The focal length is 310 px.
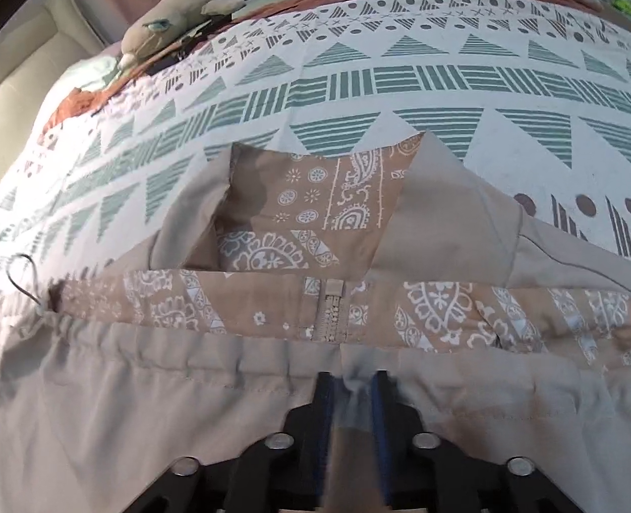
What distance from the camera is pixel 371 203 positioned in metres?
0.161

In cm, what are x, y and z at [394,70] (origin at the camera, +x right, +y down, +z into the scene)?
(6.7, -18.0, 25.2)

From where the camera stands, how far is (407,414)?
3.13 inches

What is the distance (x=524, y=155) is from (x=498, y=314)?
136 mm

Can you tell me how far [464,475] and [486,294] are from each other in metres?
0.072

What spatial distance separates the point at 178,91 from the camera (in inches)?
14.97

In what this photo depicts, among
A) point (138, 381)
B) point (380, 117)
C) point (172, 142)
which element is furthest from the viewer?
point (172, 142)

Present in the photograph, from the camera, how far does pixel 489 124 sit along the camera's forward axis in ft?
0.625

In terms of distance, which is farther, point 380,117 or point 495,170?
point 380,117

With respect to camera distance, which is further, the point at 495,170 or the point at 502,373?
the point at 495,170

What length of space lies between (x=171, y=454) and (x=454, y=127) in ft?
0.863

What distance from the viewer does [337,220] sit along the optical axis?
0.537ft

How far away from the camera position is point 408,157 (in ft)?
0.543

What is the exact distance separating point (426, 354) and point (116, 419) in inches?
6.55

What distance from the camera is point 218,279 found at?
14.8cm

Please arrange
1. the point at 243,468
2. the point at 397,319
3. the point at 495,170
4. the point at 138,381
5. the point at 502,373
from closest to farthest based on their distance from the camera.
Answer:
the point at 243,468 → the point at 502,373 → the point at 397,319 → the point at 138,381 → the point at 495,170

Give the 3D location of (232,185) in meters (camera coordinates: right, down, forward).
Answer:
(-0.051, -0.044, 0.183)

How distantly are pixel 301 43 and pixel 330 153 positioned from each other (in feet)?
0.806

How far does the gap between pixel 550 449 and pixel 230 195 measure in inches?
7.90

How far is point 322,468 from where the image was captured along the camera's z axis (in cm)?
6.4

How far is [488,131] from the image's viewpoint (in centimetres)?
18.8

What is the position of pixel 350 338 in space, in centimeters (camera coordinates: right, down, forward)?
(1.4, 3.3, 12.1)

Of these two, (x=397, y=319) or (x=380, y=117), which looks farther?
(x=380, y=117)
